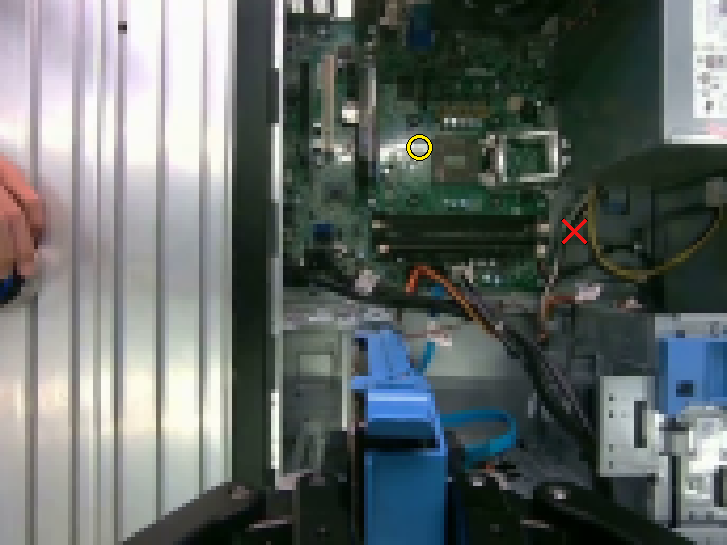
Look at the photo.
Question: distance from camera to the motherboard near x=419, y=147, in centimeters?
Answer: 41.0

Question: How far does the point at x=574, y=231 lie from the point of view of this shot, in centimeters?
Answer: 42.1

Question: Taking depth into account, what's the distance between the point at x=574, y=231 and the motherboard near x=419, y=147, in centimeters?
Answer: 16.5

